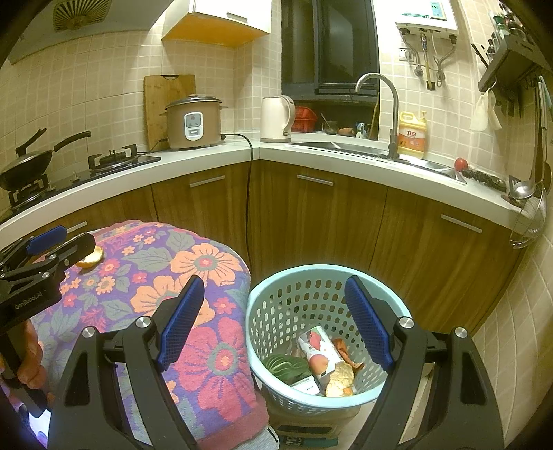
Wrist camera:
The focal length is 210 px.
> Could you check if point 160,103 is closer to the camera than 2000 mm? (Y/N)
Y
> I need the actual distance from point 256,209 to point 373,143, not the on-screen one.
725 mm
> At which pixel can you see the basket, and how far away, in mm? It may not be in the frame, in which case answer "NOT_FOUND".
397,305, 296 mm
